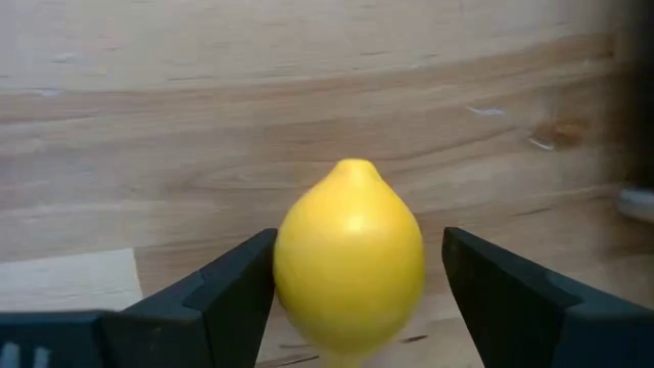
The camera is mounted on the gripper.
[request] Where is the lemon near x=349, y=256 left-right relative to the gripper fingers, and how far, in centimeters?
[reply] Left by 0.6 centimeters.
